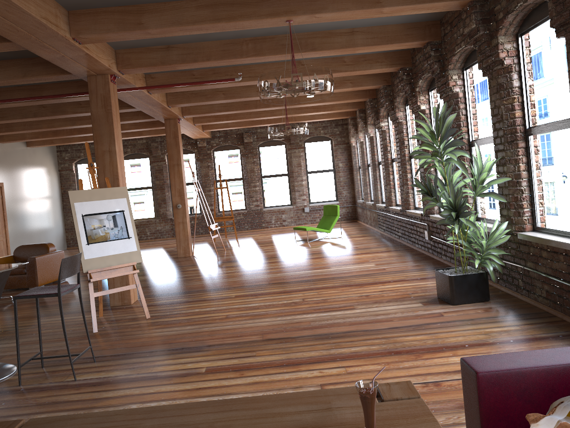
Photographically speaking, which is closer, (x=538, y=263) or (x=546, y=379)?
(x=546, y=379)

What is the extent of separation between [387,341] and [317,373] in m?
0.85

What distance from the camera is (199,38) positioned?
6400 mm

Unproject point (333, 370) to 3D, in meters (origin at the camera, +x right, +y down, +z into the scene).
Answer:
(0.36, 1.33, 3.66)

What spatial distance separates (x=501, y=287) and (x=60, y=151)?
14140 millimetres

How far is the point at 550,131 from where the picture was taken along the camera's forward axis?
4565 millimetres

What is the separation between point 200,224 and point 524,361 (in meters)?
14.3

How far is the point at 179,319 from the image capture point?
5595mm

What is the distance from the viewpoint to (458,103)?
6.49m

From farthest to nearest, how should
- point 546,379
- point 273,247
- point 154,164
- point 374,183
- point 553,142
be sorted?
point 154,164
point 374,183
point 273,247
point 553,142
point 546,379

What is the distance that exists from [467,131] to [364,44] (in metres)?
1.78

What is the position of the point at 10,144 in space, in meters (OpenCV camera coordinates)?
(-7.23, -1.24, 13.01)

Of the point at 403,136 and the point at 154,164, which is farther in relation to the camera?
the point at 154,164

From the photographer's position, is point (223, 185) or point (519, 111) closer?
point (519, 111)

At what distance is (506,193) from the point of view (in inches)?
205

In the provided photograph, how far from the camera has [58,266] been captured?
9100 mm

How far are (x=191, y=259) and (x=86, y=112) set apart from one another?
11.8 feet

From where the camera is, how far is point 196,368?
3.97 meters

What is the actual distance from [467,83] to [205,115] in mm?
6274

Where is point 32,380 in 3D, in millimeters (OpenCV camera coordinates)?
(-2077, 1555, 4057)

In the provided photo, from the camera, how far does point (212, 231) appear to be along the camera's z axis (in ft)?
51.9

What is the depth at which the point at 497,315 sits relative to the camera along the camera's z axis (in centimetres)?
462

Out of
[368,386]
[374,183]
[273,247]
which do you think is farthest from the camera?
[374,183]
